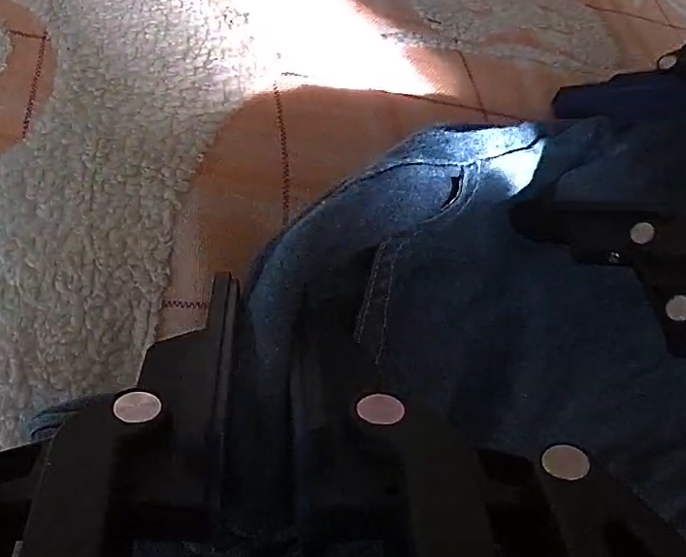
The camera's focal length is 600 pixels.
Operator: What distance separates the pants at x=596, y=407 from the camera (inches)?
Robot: Roughly 6.3 in
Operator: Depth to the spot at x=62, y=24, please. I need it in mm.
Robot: Roughly 162 mm
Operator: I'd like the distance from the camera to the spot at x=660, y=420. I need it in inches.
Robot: Roughly 6.6 in
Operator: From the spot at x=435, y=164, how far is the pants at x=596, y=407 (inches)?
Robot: Roughly 3.4 in
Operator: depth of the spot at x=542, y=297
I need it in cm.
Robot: Roughly 16.3 cm
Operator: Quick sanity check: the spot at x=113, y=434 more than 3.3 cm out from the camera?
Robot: Yes
